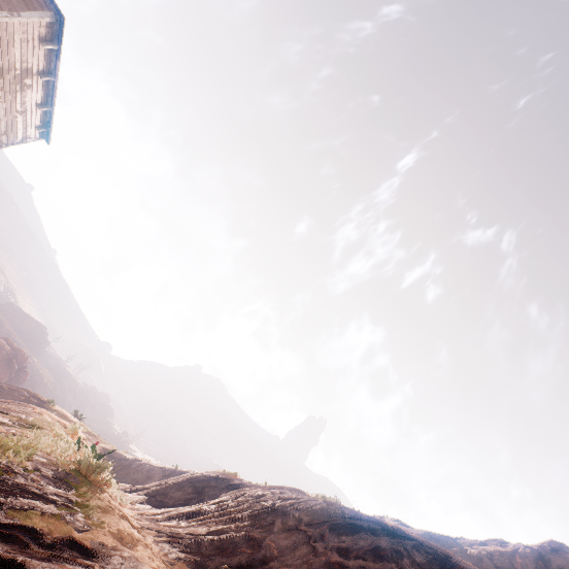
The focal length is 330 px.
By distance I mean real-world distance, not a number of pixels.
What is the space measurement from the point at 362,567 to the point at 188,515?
10.9 feet

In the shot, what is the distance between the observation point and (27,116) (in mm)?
15810

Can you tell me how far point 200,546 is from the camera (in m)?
4.53

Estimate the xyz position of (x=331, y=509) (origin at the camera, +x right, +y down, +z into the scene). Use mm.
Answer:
(849, 4136, 5882)

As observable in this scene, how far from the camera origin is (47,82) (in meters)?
14.6

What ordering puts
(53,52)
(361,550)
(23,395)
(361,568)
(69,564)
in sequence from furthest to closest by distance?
(23,395)
(53,52)
(361,550)
(361,568)
(69,564)

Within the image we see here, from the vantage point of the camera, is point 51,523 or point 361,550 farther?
point 361,550

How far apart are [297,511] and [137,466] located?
17208 mm

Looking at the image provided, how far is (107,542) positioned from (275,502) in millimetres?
4187

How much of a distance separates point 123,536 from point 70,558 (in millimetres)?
659

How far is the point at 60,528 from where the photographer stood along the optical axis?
267cm

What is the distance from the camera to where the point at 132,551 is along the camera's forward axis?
2.79m

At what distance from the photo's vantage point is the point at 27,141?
1748 cm

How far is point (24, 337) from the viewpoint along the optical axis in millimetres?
66230

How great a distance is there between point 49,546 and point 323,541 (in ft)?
13.0

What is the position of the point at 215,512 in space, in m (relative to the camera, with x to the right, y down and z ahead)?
(-1.29, 4.28, 5.96)

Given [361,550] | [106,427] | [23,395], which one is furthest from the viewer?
[106,427]

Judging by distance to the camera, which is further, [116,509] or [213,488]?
[213,488]

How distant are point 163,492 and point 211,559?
23.1 ft

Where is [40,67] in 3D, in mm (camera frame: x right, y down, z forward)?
(-9951, -8795, 13651)

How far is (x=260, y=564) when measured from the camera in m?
4.37

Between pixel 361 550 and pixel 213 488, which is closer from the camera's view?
pixel 361 550

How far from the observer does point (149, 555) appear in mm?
2901
